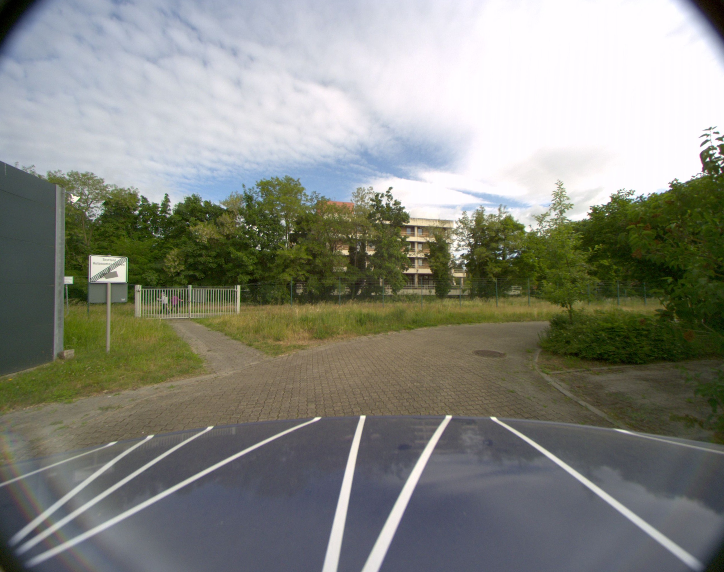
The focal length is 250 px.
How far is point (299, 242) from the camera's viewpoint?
2657 centimetres

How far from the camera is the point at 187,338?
9230 mm

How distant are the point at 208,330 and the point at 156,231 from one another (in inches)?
989

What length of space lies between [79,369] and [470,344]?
9.66 m

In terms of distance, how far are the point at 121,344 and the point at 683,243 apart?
11073 millimetres

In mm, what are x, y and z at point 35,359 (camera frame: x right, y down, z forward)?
(-6373, 1372, 4947)

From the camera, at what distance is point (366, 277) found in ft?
81.0

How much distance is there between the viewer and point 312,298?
100 feet

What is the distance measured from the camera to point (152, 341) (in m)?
7.79

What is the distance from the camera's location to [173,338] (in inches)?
344

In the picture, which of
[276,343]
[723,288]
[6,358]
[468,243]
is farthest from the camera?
[468,243]

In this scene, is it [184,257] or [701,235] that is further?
[184,257]

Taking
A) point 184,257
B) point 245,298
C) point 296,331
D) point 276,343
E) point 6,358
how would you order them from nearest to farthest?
point 6,358, point 276,343, point 296,331, point 184,257, point 245,298

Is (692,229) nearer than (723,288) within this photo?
No

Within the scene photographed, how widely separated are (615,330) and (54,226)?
1206 cm

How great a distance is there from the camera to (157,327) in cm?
919

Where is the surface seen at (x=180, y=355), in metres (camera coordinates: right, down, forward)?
(-4.64, 1.69, 6.46)

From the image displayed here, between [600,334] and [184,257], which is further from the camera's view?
[184,257]

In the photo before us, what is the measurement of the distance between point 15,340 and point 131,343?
8.75 ft

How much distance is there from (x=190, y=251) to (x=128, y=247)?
632 centimetres

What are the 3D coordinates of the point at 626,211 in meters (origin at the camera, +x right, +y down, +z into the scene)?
(8.91, -2.61, 8.59)

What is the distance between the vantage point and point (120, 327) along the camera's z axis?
286 inches

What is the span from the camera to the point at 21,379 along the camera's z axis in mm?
4687
